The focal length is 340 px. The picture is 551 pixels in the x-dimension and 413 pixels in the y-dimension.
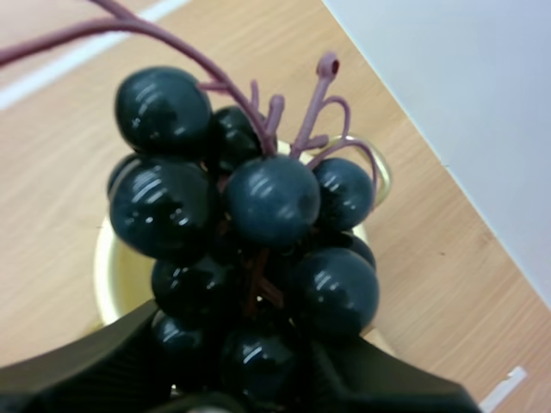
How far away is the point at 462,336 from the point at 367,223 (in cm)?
13.3

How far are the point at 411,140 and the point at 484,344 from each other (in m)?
0.196

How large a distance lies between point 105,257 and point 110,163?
104 mm

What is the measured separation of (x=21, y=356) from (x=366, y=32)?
0.384m

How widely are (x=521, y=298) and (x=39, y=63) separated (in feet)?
1.544

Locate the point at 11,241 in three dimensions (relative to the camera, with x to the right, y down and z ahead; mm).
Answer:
(-204, 24, 254)

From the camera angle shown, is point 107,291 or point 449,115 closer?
point 107,291

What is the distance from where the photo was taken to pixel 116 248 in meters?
0.200

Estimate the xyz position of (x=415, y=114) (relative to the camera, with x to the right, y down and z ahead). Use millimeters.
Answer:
(127, -88, 307)

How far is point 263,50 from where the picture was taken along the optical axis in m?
0.301

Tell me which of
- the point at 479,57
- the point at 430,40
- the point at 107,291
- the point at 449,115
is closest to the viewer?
the point at 107,291

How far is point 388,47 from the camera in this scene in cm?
28.8

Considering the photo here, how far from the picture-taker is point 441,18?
23.0cm

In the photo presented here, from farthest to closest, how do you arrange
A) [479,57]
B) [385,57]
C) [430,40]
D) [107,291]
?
[385,57] → [430,40] → [479,57] → [107,291]

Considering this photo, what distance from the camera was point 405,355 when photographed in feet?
0.943

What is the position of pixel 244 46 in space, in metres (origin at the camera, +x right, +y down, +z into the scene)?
(-0.029, -0.147, 0.300)

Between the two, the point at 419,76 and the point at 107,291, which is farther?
the point at 419,76

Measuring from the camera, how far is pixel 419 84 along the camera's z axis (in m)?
0.284

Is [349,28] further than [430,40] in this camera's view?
Yes

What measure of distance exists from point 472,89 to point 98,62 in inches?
11.83

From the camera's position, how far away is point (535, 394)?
298 millimetres

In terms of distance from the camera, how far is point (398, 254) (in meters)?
0.296

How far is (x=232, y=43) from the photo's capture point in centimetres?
29.8
